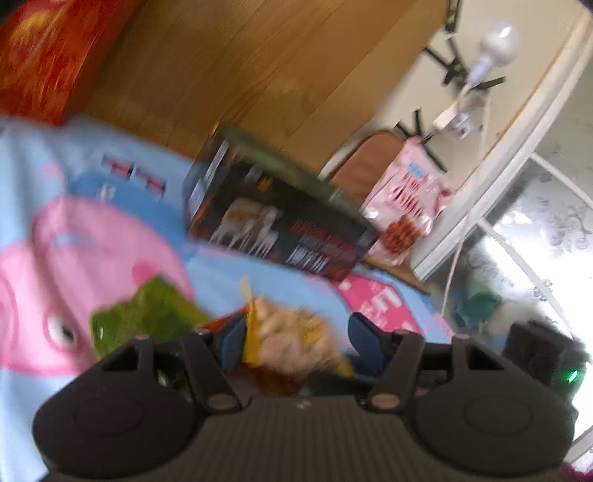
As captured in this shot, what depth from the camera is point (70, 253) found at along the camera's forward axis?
0.393 ft

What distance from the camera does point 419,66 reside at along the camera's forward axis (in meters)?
0.394

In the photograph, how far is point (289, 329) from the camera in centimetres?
15.8

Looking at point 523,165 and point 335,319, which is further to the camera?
point 523,165

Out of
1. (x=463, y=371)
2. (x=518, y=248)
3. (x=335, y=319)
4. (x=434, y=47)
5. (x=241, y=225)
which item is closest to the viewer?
(x=463, y=371)

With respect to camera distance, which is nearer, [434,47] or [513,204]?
[434,47]

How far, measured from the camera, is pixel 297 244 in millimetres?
263

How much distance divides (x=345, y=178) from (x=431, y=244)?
378 mm

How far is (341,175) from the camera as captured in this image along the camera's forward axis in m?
0.496

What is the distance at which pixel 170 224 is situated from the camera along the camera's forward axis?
209 mm

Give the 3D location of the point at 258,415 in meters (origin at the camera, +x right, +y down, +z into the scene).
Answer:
(-0.010, 0.036, 0.055)

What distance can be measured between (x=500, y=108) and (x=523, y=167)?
17.9 cm

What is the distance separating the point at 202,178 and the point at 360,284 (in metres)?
0.249

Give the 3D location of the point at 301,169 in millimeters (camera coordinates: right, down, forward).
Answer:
(-2, -109, 344)

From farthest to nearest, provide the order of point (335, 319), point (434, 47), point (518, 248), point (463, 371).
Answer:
point (518, 248), point (434, 47), point (335, 319), point (463, 371)

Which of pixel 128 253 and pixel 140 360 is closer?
pixel 140 360

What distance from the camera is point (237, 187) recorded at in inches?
8.01

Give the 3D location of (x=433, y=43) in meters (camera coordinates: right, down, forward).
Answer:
(0.246, -0.398, 0.363)

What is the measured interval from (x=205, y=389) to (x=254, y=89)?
1.284ft

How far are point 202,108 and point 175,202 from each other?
186 mm

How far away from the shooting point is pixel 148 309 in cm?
13.2

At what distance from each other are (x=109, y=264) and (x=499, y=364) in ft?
0.638

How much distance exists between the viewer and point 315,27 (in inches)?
11.50
